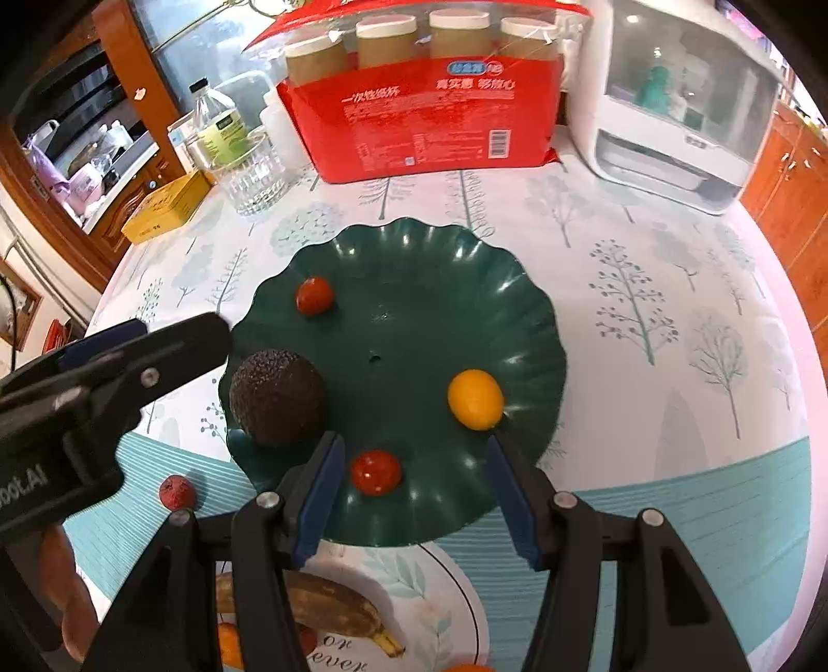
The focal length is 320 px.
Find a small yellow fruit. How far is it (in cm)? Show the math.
Position in the image: (475, 397)
Opposite edges: (475, 369), (475, 430)
Size in the image = 430 - 369 = 61 px
True size ~ 3.5 cm
Depth = focal length * true size / size in the image = 320 * 3.5 / 61 = 18.4 cm
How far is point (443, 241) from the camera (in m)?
0.242
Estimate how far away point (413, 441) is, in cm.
19.5
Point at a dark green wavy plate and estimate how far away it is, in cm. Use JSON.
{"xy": [429, 302], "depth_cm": 23.6}
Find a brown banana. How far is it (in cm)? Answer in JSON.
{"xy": [326, 605], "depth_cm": 13.4}
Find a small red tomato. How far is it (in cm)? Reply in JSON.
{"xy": [375, 470], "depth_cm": 16.9}
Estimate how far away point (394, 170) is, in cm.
32.1
